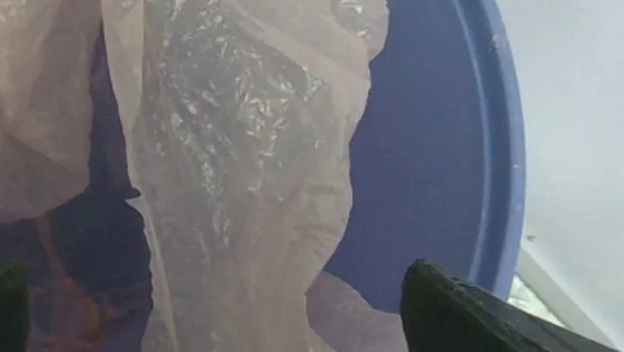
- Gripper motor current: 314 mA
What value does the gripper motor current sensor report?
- The gripper motor current is 314 mA.
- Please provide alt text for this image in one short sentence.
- Crinkled translucent plastic lies in a rounded blue container.
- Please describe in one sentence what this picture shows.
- The picture shows thin, crinkled, translucent plastic in a round blue container, with dark gripper parts visible at the lower edges and a pale surface to the right.
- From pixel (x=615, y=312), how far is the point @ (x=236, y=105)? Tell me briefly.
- Straight-line distance, pixel (x=615, y=312) to the point @ (x=236, y=105): 56.8 cm.
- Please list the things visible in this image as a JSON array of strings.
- ["crinkled translucent plastic", "round blue container", "dark gripper parts", "pale surface"]
